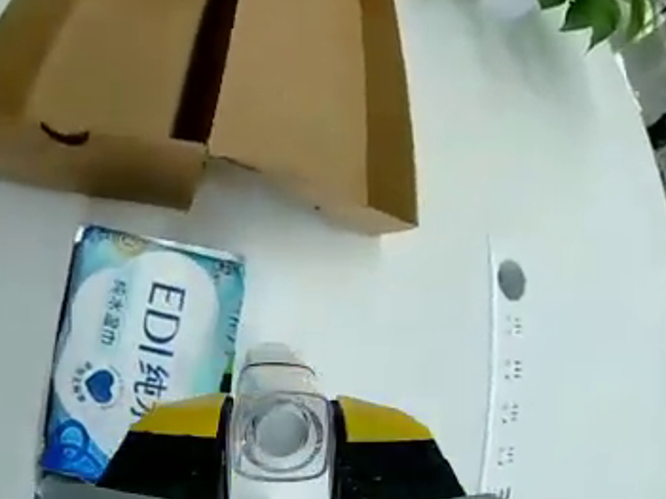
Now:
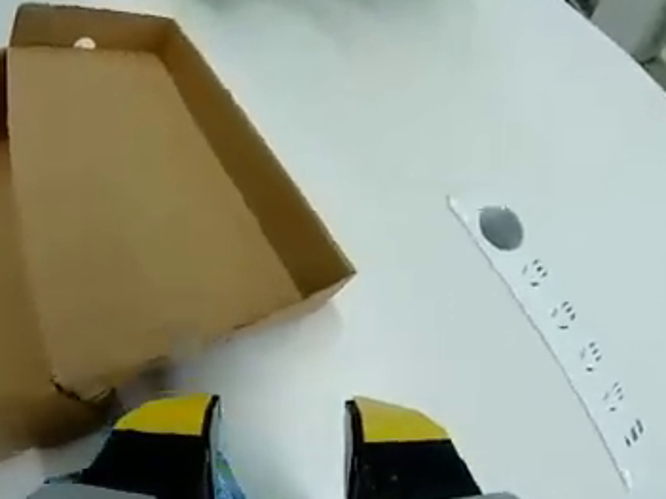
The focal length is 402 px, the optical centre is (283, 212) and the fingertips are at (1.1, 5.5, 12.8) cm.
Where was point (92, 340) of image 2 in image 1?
[242, 138]
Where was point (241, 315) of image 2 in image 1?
[336, 194]
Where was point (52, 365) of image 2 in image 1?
[208, 134]
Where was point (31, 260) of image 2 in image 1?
[226, 67]
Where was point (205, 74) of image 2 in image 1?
[393, 33]
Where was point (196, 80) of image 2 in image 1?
[382, 32]
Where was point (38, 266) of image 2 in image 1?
[229, 68]
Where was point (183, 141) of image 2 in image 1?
[349, 63]
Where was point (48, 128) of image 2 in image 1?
out of view
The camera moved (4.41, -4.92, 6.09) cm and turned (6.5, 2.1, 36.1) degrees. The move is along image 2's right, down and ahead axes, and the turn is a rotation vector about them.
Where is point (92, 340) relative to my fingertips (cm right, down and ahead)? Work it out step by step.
Same point in image 1: (242, 138)
Lens distortion: too large to triangulate
Estimated depth: about 15.6 cm
Right of the camera: about -8.4 cm
Down from the camera: about 5.6 cm
Offset = (right, down, depth) - fingertips = (-8.4, 5.6, 15.6) - (1.1, 5.5, 12.8) = (-9.5, 0.1, 2.8) cm
Would the fingertips close on that exact spot? no
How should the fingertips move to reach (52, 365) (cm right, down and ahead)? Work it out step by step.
Same point in image 1: (208, 134)
Lens distortion: too large to triangulate
Estimated depth: about 13.9 cm
Right of the camera: about -9.7 cm
Down from the camera: about 6.4 cm
Offset = (right, down, depth) - fingertips = (-9.7, 6.4, 13.9) - (1.1, 5.5, 12.8) = (-10.8, 0.9, 1.1) cm
Would the fingertips close on that exact spot? no
